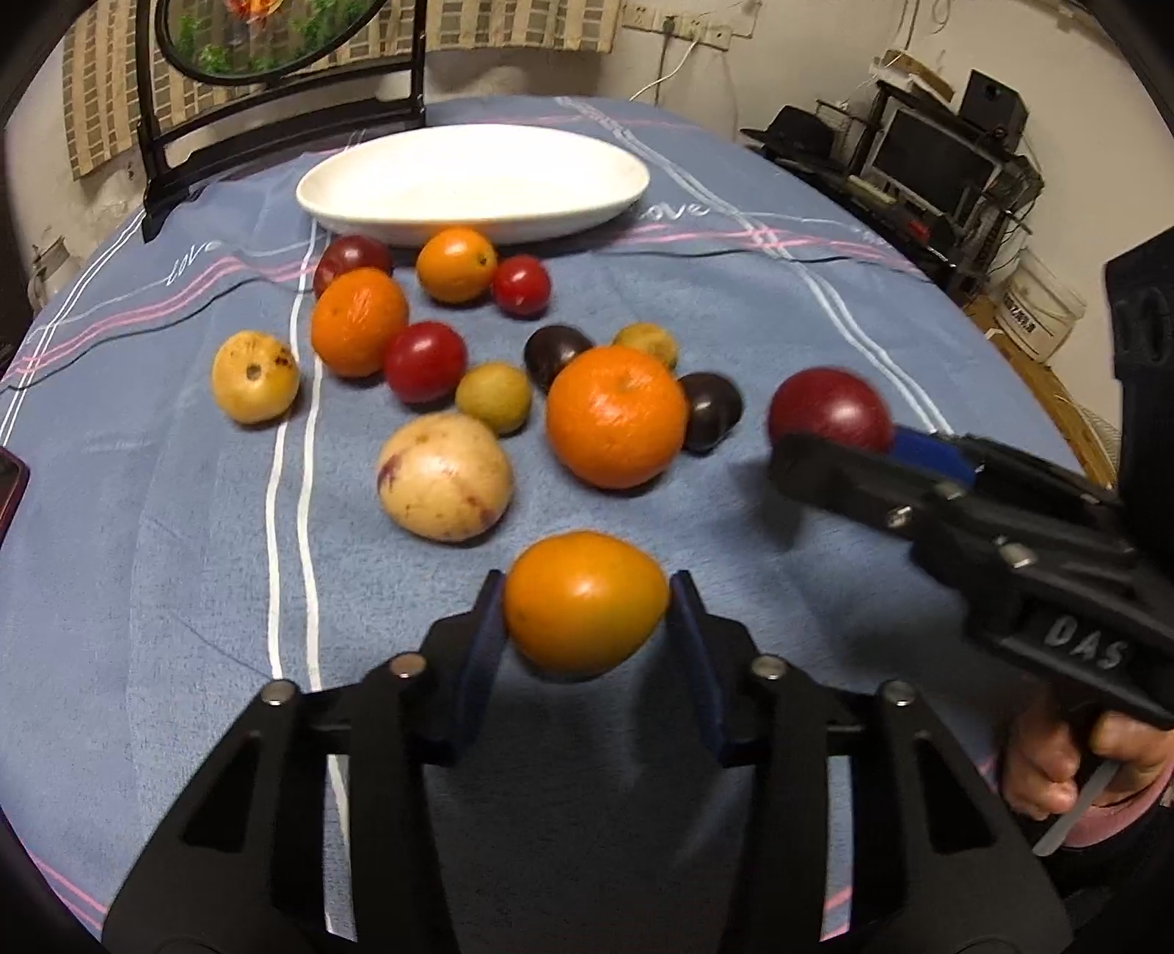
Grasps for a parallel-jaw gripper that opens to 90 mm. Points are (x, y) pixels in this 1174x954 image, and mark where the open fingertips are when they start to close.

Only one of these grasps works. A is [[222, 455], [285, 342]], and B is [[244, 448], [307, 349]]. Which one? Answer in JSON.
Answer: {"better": "A", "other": "blocked"}

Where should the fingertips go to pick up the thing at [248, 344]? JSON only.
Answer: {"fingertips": [[204, 393], [331, 395]]}

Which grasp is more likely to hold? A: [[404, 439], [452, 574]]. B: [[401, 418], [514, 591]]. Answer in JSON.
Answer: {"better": "A", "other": "blocked"}

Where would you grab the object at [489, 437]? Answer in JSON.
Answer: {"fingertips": [[368, 476], [535, 503]]}

